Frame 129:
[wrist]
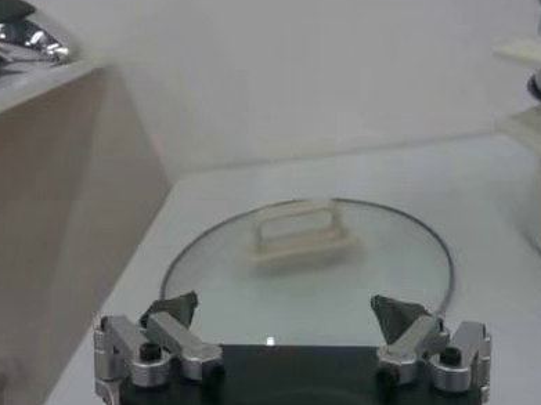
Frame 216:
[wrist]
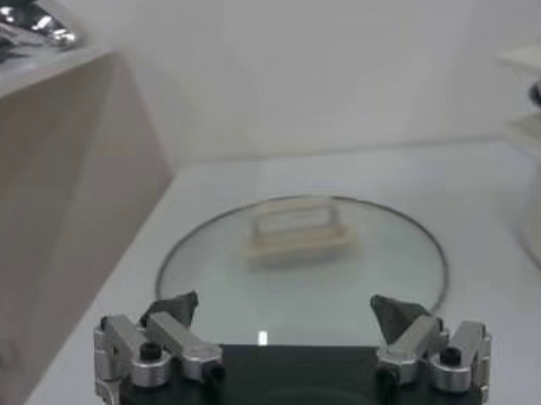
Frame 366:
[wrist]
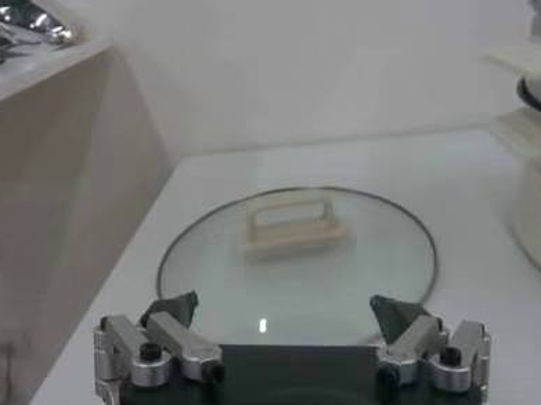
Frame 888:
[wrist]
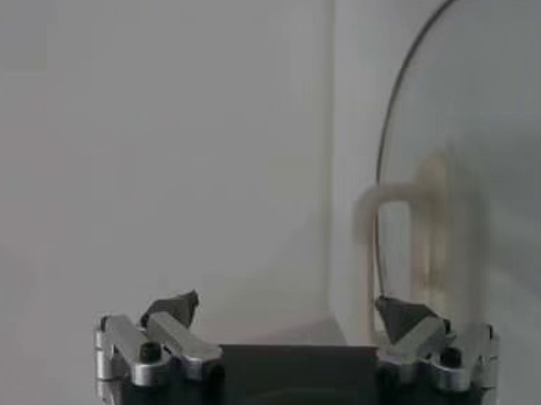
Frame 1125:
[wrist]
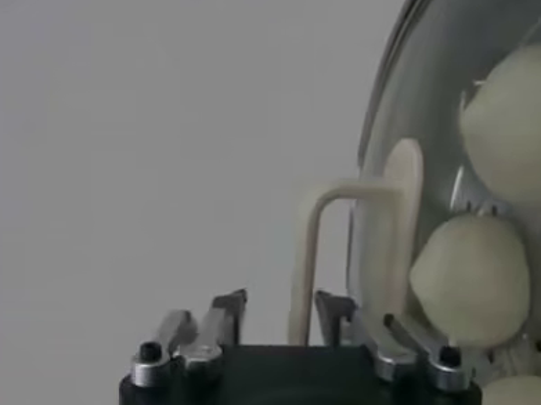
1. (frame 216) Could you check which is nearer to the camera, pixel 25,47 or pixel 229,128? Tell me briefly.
Pixel 25,47.
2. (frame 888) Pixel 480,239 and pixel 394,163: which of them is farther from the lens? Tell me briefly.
Pixel 394,163 is further.
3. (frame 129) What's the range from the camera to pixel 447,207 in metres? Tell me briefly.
That's 0.516 m.
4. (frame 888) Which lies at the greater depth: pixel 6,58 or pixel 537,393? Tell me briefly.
Looks like pixel 6,58.
